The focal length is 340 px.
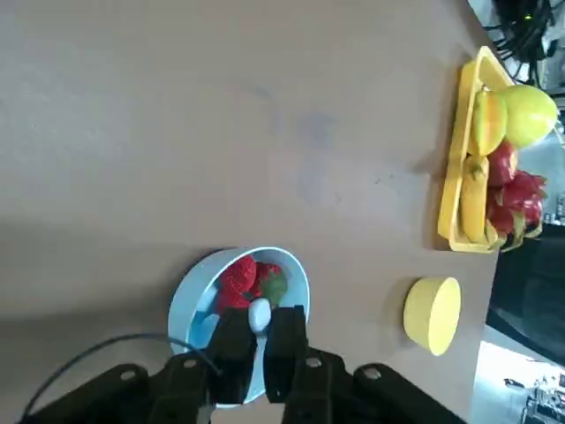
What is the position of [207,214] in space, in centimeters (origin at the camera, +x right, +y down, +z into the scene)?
(-6.1, -0.1, 26.7)

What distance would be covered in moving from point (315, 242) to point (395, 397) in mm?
271

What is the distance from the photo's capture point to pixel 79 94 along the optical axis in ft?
0.654

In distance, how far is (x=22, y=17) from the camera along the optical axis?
0.179 meters

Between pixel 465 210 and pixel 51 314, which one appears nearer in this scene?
pixel 51 314

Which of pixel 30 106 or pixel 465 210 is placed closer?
pixel 30 106

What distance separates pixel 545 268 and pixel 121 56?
4.775 feet

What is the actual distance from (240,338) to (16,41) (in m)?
0.192

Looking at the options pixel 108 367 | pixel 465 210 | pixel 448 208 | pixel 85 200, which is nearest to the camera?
pixel 85 200

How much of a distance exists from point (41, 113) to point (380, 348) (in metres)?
0.468

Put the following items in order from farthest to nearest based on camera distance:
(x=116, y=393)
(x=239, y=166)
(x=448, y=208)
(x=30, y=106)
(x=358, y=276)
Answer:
1. (x=448, y=208)
2. (x=358, y=276)
3. (x=239, y=166)
4. (x=30, y=106)
5. (x=116, y=393)

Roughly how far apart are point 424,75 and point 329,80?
0.209m

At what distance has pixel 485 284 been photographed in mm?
788

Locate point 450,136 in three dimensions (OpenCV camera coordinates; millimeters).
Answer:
(273, -131, 561)

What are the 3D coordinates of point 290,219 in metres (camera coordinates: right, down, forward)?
(0.005, 0.004, 0.330)

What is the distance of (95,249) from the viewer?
8.48 inches

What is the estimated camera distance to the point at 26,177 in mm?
187

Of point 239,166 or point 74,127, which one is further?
point 239,166

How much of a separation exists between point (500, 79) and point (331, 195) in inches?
18.53

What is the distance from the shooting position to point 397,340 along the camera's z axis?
51.8cm

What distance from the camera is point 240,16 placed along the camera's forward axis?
0.267m

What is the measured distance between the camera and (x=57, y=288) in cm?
20.3

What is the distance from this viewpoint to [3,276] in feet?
0.607
